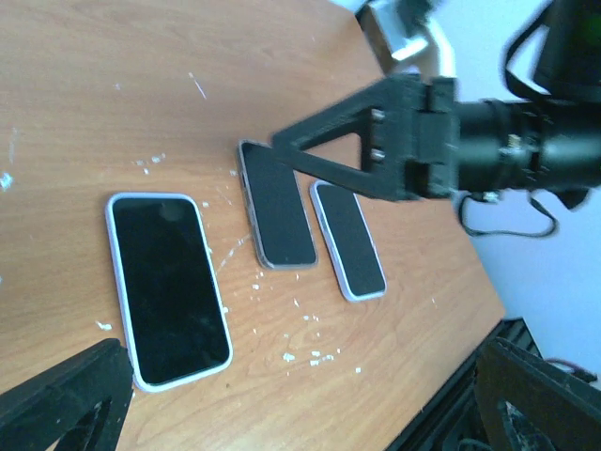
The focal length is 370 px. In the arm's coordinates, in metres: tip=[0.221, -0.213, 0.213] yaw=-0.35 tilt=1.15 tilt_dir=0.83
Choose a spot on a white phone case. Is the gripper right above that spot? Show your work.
White phone case: pixel (148, 387)
Spot straight below the gripper: (96, 418)
Error right in the image ≈ 0.026 m
Error up in the image ≈ 0.020 m
Image right, in the arm's axes = (cos(yaw), sin(yaw)) = (cos(-0.35), sin(-0.35)) = (0.939, -0.343)
Image up, in the arm's axes = (-sin(yaw), cos(yaw)) = (0.343, 0.939)
Move = error right · image right + error up · image up = 0.026 · (0.939, -0.343) + 0.020 · (0.343, 0.939) = (0.031, 0.010) m
New position = tip + move = (0.221, -0.213) + (0.031, 0.010) = (0.252, -0.203) m
Length of the move = √(0.031² + 0.010²) = 0.033 m
Lined up (within 0.02 m)? 0.033 ≥ 0.02, so no
